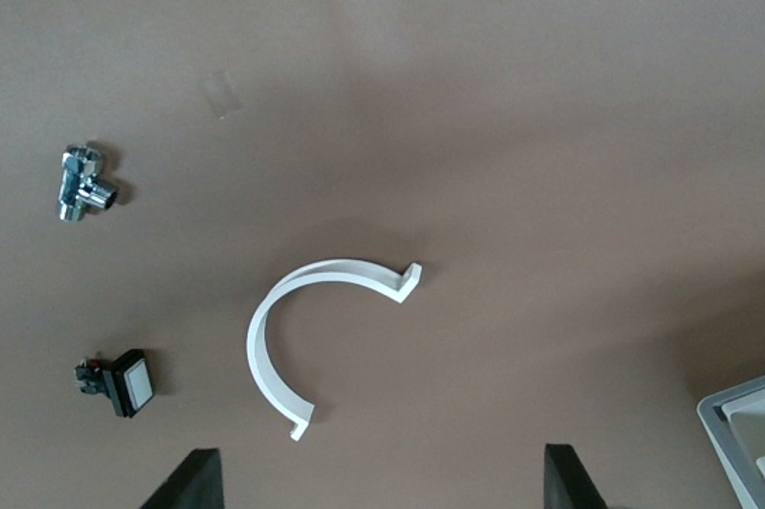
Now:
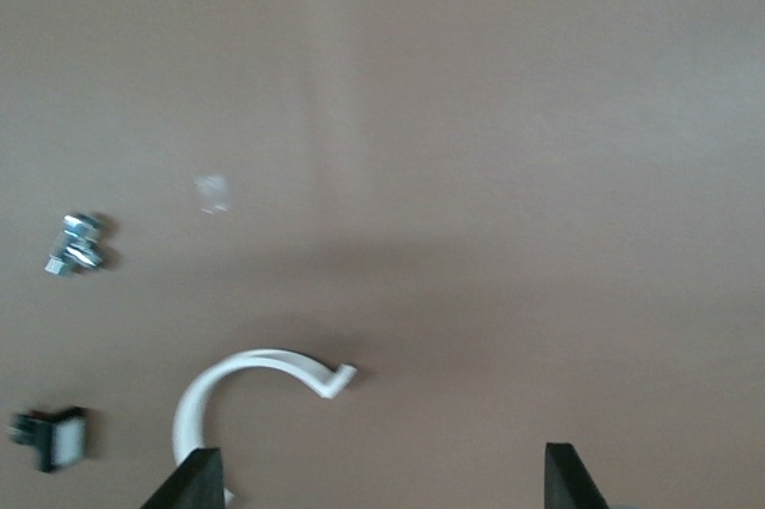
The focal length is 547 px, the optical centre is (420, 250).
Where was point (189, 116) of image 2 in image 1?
[168, 1]
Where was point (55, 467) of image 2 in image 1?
[131, 410]
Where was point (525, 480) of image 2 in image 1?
[615, 346]
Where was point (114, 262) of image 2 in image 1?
[128, 194]
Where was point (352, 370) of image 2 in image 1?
[419, 268]
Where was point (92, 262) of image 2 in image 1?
[103, 199]
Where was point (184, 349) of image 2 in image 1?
[232, 274]
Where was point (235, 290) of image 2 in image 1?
[273, 203]
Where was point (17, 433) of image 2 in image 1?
[82, 384]
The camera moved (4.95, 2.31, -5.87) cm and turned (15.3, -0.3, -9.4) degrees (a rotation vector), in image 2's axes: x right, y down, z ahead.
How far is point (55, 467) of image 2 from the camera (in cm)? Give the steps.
Match in image 1: (131, 410)
Lens distortion: small
With the camera's turn undone = (131, 410) rotated by (-15.3, 0.3, 9.4) degrees = (65, 527)
Parallax in y = 527 - 467 = 60 px
Pixels from centre = 527 - 250 = 277 px
Depth = (focal length * move down - pixels from centre * move ahead) / parallax = (547 * 2.31 - 277 * (-5.87)) / 60 = (1263.57 - (-1625.99)) / 60 = 2889.56 / 60 = 48.2 cm
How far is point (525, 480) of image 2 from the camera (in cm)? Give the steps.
Match in image 1: (615, 346)
Lens distortion: small
With the camera's turn undone = (615, 346) rotated by (-15.3, 0.3, 9.4) degrees = (605, 543)
Parallax in x = 605 - 525 = 80 px
Pixels from centre = 605 - 420 = 185 px
Depth = (focal length * move right - pixels from centre * move ahead) / parallax = (547 * 4.95 - 185 * (-5.87)) / 80 = (2707.65 - (-1085.95)) / 80 = 3793.6 / 80 = 47.4 cm
